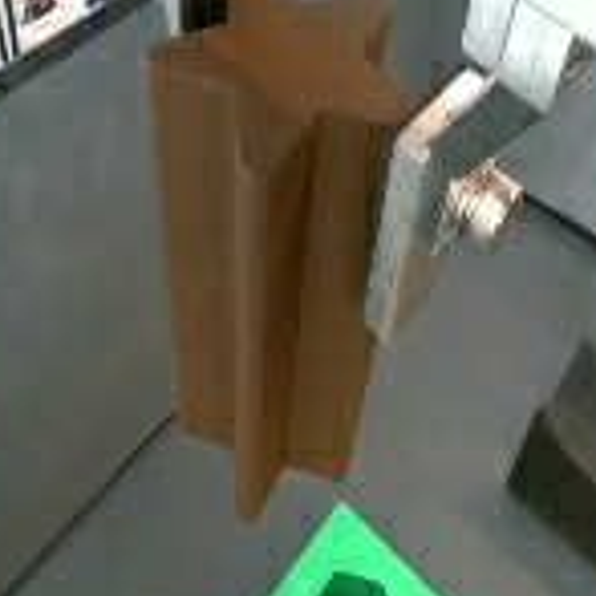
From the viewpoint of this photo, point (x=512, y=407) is 50.2cm away.
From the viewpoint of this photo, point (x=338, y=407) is 16.6cm away.
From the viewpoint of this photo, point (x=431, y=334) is 53.8cm away.
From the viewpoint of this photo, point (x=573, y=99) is 60.8cm away.
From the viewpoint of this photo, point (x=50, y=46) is 46.0cm away.
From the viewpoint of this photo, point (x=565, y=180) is 60.6cm away.
